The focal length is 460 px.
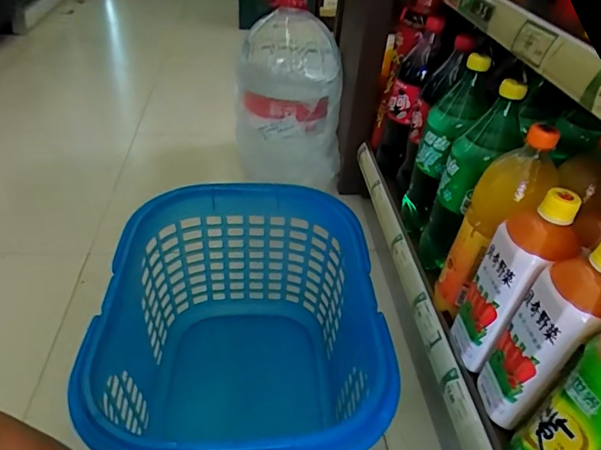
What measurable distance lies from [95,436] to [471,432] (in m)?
0.400

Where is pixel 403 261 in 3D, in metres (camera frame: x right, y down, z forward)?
(0.173, 0.061, 0.773)

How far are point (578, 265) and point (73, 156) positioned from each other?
45.41 inches

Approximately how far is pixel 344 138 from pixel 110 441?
84.7cm

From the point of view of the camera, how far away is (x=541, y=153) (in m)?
0.498

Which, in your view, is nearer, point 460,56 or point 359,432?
point 359,432

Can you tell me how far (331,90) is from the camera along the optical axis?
40.62 inches

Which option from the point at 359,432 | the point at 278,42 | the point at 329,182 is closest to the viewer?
the point at 359,432

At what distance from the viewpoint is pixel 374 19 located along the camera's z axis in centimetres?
85.6

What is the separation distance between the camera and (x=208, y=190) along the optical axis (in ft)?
2.268

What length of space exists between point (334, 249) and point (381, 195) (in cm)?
25.1

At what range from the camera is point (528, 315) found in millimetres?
459

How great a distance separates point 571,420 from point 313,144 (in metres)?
0.811

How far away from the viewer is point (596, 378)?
1.242 feet

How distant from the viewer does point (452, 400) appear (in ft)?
1.892

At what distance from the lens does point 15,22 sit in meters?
1.303

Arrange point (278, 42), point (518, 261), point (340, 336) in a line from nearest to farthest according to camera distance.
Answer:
1. point (518, 261)
2. point (340, 336)
3. point (278, 42)

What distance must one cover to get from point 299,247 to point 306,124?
0.418m

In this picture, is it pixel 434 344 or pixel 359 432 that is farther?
pixel 434 344

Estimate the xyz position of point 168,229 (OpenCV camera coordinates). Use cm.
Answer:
(-19.6, 0.7, 68.6)

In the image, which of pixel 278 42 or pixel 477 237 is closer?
pixel 477 237

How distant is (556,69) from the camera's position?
17.61 inches

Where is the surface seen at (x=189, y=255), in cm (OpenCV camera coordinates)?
(-17.8, 4.9, 74.0)
